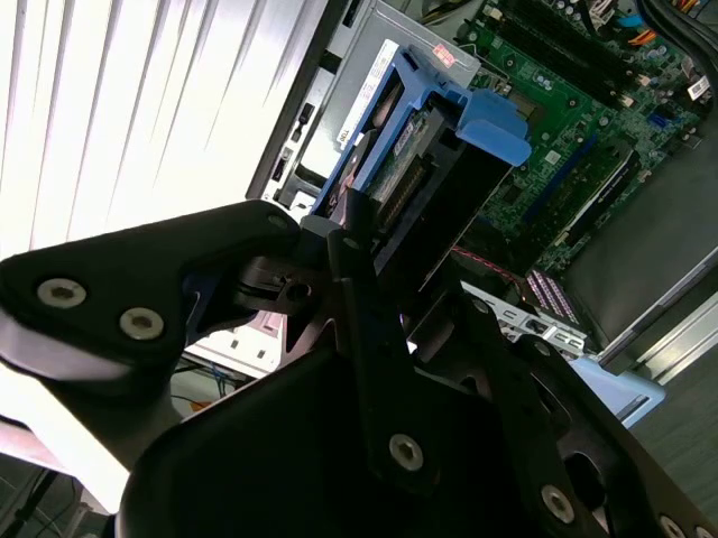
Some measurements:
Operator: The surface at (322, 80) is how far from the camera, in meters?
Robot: The depth is 0.281m.
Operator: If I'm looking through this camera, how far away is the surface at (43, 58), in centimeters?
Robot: 43.3cm from the camera.
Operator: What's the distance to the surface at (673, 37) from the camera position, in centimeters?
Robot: The surface at (673, 37) sits about 33.6cm away.
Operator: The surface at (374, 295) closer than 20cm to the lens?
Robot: Yes.
